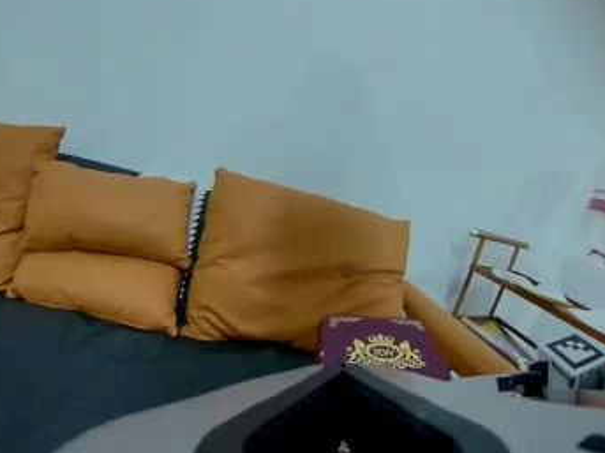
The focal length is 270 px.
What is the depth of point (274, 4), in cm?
59.5
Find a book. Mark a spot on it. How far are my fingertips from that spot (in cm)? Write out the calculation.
Where the fingertips would meet: at (359, 354), depth ≈ 11.0 cm
Book: at (383, 349), depth ≈ 32.5 cm
Ahead = object depth − fingertip depth = 32.5 − 11.0 = 21.5 cm
Right of the fingertips ≈ 4.7 cm
Down from the fingertips ≈ 9.9 cm
Distance = √(ahead² + right² + down²) = √(21.5² + 4.7² + 9.9²) = 24.1 cm
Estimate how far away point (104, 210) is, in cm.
43.7
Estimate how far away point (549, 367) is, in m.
0.22
